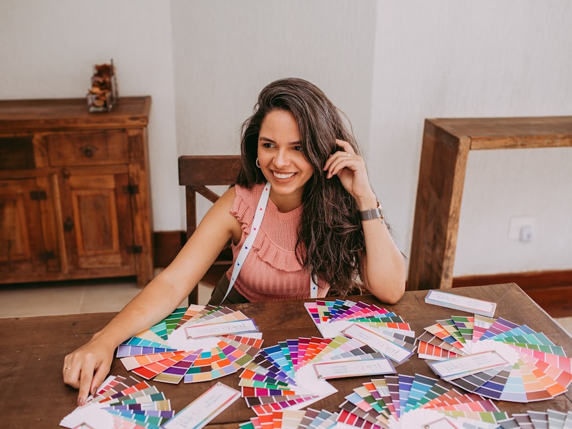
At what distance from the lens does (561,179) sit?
3110 mm

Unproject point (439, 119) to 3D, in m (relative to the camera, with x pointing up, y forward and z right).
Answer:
(0.48, 2.92, 0.78)

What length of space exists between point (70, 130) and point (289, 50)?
1164 millimetres

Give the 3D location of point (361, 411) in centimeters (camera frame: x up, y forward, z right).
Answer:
(-38, 109, 14)

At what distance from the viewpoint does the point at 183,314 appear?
1.40 metres

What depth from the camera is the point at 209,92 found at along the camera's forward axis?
9.89ft

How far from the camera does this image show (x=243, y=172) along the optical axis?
170cm

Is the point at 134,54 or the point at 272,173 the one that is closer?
the point at 272,173

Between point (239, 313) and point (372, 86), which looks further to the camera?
point (372, 86)

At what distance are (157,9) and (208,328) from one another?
2.14m

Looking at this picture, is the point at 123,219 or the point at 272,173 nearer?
the point at 272,173

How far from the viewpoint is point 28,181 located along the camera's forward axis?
281 centimetres

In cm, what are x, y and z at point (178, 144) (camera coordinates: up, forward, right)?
(39, 314, -59)

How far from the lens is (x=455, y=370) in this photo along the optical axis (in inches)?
47.8

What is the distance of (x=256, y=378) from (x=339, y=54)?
6.99 ft

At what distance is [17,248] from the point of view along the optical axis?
2.92 meters

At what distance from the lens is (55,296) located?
3070 mm

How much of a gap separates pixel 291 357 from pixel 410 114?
6.64ft

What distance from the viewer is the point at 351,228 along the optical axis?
165cm

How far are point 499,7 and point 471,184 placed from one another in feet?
2.93

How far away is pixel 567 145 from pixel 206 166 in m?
1.71

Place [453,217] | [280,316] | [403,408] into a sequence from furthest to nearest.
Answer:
[453,217], [280,316], [403,408]

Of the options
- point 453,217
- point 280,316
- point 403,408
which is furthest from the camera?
point 453,217
